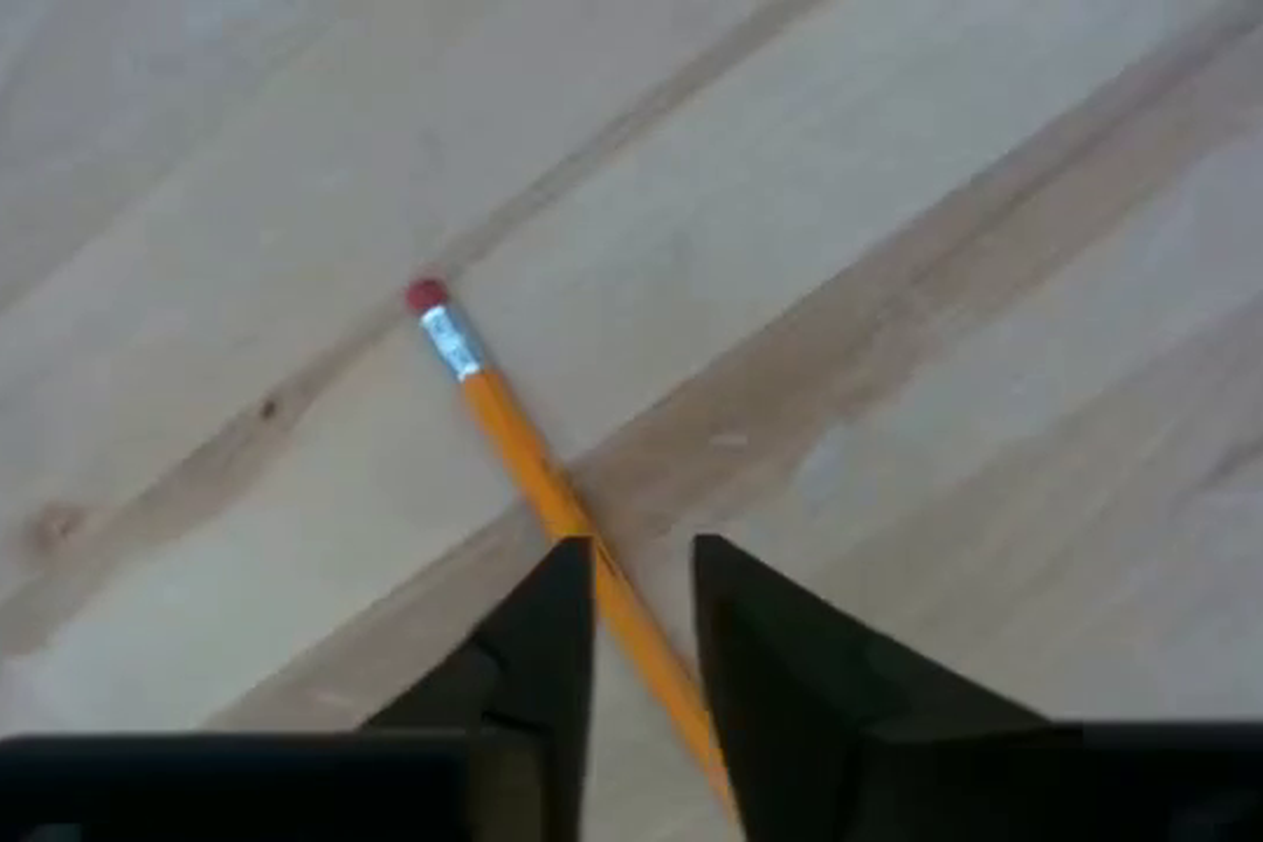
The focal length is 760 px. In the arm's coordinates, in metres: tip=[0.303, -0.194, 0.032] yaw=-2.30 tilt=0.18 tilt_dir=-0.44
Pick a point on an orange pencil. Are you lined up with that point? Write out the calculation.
Orange pencil: pixel (515, 436)
Going straight down, the gripper lands at: (628, 492)
Offset right in the image ~ -0.021 m
Offset up in the image ~ 0.010 m
Image right, in the arm's axes = (cos(yaw), sin(yaw)) = (cos(-2.30), sin(-2.30)) = (-0.666, -0.746)
Image up, in the arm's axes = (-sin(yaw), cos(yaw)) = (0.746, -0.666)
Move = offset right * image right + offset up * image up = -0.021 * (-0.666, -0.746) + 0.010 * (0.746, -0.666) = (0.021, 0.009) m
New position = tip + move = (0.303, -0.194) + (0.021, 0.009) = (0.324, -0.185) m
Distance to move = sqrt(0.021**2 + 0.009**2) = 0.023 m
Lined up (within 0.02 m)? 0.023 >= 0.02, so no
